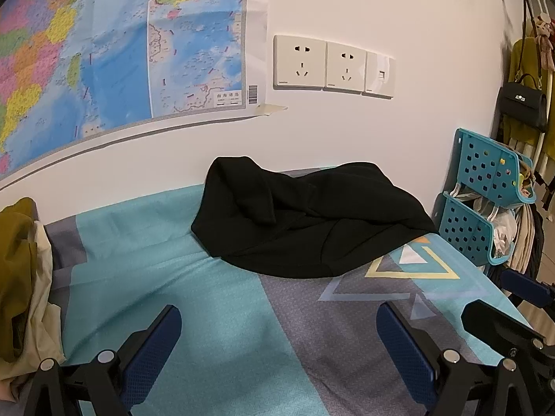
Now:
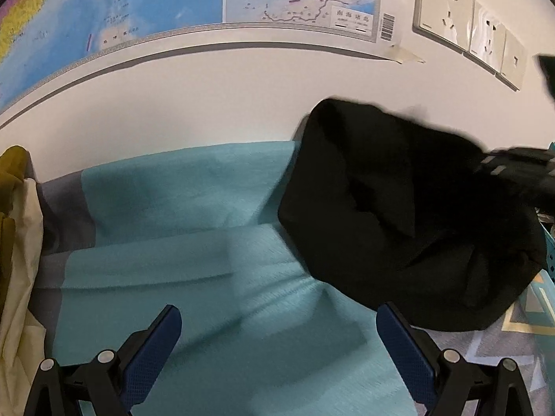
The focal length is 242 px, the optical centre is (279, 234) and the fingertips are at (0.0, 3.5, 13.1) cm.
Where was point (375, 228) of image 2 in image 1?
[249, 227]
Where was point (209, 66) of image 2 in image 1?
[148, 145]
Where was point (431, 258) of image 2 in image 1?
[291, 234]
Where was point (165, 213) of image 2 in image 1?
[130, 239]
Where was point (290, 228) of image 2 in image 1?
[197, 232]
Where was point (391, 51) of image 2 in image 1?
[259, 109]
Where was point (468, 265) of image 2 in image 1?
[327, 236]
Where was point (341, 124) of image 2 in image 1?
[224, 173]
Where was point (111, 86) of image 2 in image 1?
[92, 159]
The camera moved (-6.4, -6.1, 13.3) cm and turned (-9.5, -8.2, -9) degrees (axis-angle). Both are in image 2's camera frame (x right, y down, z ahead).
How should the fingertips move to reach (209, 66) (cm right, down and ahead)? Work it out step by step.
Same point in image 1: (148, 145)
Lens distortion: too large to triangulate
Depth by eye ~ 17.0 cm
Right of the camera ~ -6.1 cm
Down from the camera ~ -14.8 cm
Offset = (right, down, depth) - fingertips = (-6.1, -14.8, 17.0) - (0.0, 3.5, 13.1) = (-6.1, -18.3, 3.9) cm
Between the fingers? no
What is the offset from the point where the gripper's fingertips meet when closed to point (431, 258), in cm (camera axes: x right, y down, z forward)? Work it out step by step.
Same point in image 1: (291, 234)
Lens distortion: too large to triangulate
Depth by eye ~ 16.0 cm
Right of the camera ~ 11.8 cm
Down from the camera ~ 1.9 cm
Offset = (right, down, depth) - fingertips = (11.8, 1.9, 16.0) - (0.0, 3.5, 13.1) = (11.8, -1.6, 2.9) cm
Between the fingers? no
